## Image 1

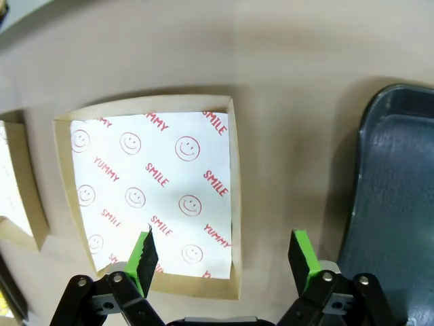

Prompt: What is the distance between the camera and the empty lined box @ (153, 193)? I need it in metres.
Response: Roughly 0.183 metres.

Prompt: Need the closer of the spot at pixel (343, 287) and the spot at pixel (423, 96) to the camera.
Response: The spot at pixel (343, 287).

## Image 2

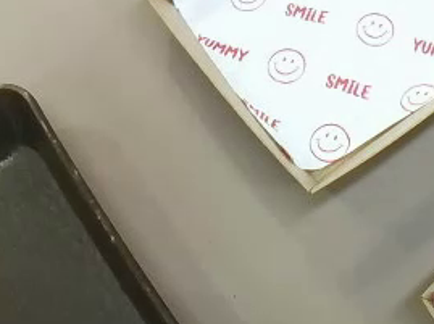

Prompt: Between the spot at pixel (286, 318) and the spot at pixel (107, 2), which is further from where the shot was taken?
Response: The spot at pixel (107, 2).

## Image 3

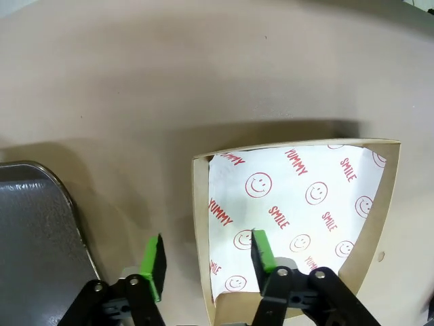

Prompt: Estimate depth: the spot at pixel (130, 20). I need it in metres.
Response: The spot at pixel (130, 20) sits about 0.118 metres away.

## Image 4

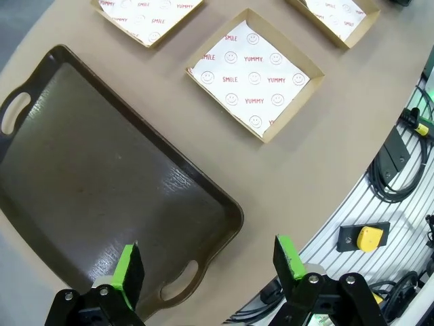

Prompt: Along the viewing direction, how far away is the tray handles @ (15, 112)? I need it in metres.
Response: Approximately 0.311 metres.

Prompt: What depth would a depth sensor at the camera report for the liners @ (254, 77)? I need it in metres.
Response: Somewhere near 0.322 metres.

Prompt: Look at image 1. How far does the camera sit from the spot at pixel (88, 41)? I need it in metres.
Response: Maybe 0.157 metres.

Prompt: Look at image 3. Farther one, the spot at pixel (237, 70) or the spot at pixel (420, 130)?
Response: Farther: the spot at pixel (420, 130)

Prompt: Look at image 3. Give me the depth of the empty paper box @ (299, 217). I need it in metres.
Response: About 0.167 metres.

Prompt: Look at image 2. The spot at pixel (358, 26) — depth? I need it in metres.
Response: It's 0.264 metres away.

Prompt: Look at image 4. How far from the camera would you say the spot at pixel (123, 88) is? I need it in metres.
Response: Roughly 0.318 metres from the viewpoint.

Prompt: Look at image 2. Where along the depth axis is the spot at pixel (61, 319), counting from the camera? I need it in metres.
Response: The depth is 0.257 metres.

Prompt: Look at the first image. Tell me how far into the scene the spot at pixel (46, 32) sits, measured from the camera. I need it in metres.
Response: It's about 0.161 metres away.

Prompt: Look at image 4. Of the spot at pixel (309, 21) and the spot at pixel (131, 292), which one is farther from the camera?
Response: I'd go with the spot at pixel (309, 21).

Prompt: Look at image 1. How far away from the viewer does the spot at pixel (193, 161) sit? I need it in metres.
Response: Estimated at 0.169 metres.

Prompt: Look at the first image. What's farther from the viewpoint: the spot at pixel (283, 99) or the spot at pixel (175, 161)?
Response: I think the spot at pixel (175, 161).

